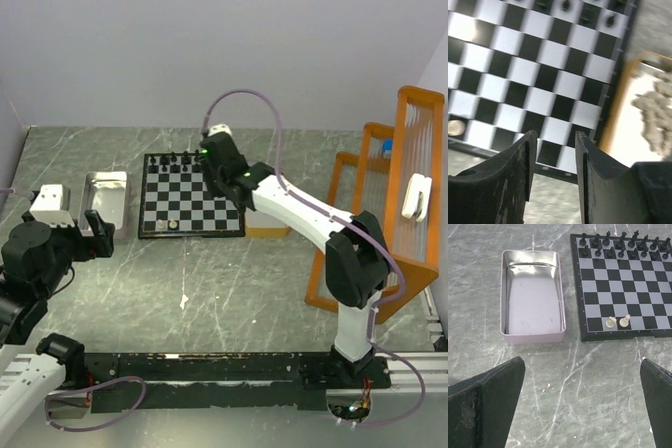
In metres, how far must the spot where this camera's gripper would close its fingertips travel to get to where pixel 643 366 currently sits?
0.04

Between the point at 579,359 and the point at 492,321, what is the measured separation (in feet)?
0.62

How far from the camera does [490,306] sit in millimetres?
438

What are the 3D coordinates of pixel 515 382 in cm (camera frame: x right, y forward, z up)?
(-2.8, 13.5, -3.0)

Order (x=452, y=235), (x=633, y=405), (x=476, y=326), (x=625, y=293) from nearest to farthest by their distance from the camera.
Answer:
(x=633, y=405), (x=476, y=326), (x=625, y=293), (x=452, y=235)

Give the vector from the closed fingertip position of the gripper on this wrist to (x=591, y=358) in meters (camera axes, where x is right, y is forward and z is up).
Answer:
(0.049, 0.258, -0.027)

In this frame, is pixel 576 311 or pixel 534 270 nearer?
pixel 576 311

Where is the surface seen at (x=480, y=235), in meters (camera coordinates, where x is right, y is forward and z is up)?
(-0.185, 0.506, 0.238)

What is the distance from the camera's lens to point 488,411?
0.335 feet

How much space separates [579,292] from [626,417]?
0.27m

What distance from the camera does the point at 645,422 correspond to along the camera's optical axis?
0.36 meters

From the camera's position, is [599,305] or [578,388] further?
[599,305]

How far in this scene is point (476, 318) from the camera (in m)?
0.43

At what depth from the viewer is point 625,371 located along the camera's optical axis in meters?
0.40

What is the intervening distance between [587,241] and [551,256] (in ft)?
0.38

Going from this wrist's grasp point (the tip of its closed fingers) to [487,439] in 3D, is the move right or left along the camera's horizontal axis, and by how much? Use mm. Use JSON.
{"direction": "left", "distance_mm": 51}

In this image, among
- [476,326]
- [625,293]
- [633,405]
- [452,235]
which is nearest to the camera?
[633,405]

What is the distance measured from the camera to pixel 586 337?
406 millimetres

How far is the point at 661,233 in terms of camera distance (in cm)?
55.8

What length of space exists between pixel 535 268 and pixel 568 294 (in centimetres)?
9.8

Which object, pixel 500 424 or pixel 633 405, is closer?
pixel 500 424

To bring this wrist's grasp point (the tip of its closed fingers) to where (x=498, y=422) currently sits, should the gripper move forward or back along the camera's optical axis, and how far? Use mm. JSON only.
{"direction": "back", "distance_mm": 36}

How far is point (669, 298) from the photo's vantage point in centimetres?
45.3

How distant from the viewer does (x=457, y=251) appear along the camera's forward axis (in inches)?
19.06

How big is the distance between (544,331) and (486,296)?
144mm

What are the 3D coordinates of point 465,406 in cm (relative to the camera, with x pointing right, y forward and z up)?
(-3.7, 8.5, -2.8)

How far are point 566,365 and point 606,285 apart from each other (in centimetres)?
20.6
